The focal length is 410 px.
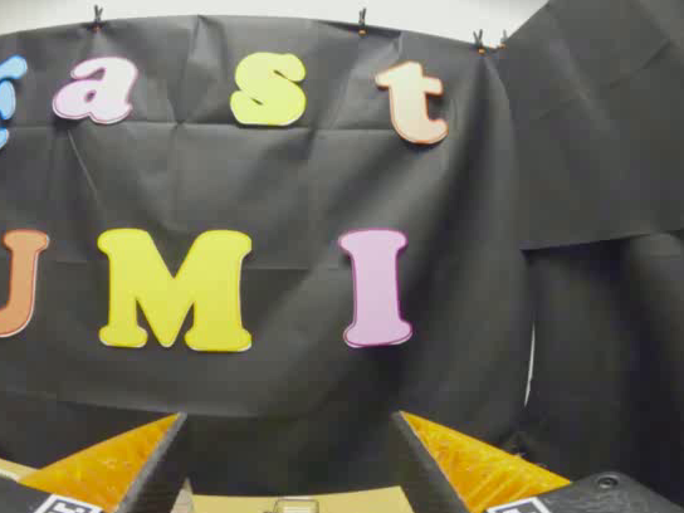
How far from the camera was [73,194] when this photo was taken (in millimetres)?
811

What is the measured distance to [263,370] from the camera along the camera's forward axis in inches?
34.01

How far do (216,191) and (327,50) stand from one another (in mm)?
566

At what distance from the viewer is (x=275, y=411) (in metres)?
0.85

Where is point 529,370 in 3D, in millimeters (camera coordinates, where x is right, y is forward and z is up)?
(496, 938, -342)

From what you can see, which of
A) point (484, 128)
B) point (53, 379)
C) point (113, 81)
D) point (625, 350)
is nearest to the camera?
point (625, 350)

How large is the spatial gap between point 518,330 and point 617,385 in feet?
1.10

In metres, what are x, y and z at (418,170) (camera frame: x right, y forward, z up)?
(0.195, 0.990, 0.246)

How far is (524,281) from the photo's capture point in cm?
98.2

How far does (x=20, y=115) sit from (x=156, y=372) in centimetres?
87.5

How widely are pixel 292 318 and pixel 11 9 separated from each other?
5.221 feet

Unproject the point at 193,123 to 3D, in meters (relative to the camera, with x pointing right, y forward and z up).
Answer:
(-0.360, 0.895, 0.373)

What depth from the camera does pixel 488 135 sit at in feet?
3.39

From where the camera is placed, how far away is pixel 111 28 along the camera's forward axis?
0.86 metres

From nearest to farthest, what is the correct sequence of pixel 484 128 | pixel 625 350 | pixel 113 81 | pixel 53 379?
pixel 625 350, pixel 53 379, pixel 113 81, pixel 484 128

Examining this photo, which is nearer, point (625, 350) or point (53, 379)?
point (625, 350)

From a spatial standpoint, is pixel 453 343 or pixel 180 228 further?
pixel 453 343

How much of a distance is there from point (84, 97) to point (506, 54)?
1.24 m

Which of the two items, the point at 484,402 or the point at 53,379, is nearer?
the point at 53,379

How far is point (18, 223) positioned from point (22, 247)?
0.07 meters

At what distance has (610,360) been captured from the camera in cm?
70.2

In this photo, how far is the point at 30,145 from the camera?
2.564ft

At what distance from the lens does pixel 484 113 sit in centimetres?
104.4
